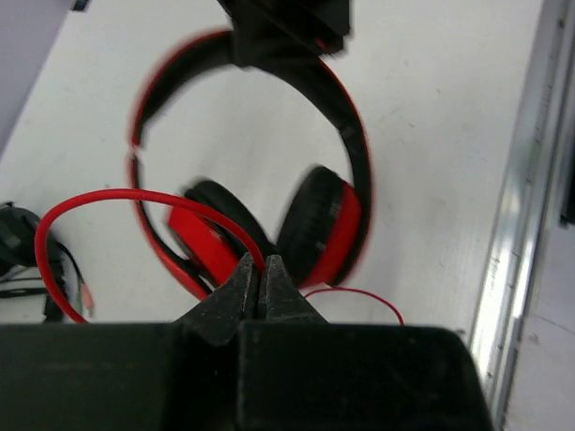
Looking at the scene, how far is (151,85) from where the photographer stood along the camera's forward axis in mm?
237

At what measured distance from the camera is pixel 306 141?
1.490ft

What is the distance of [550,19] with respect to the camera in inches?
16.85

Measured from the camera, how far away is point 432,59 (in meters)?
0.44

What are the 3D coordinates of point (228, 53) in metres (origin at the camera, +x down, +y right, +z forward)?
(-0.113, -0.041, 0.257)

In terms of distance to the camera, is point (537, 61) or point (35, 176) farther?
point (35, 176)

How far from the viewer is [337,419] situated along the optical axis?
0.098ft

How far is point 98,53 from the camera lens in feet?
1.87

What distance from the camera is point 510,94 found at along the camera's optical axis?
1.350 feet

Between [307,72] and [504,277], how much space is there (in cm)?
28.5

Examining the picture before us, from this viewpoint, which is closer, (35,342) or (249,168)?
(35,342)

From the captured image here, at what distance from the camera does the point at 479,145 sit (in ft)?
1.33

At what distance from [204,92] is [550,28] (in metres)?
0.42

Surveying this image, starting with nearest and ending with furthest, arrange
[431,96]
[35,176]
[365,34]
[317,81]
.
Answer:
[317,81] < [431,96] < [365,34] < [35,176]

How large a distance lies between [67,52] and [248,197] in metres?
0.41

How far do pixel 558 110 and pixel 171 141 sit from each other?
1.518 ft

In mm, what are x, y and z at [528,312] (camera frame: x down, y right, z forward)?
(94, 234, 357)

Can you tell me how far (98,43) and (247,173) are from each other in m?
0.35

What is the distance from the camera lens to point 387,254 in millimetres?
400

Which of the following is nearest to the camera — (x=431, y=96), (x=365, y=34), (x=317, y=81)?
(x=317, y=81)

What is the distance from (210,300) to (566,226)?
402 mm

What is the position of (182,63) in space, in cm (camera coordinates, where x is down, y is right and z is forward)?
(-10.2, -7.0, 24.5)

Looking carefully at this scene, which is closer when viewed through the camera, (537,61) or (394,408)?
(394,408)
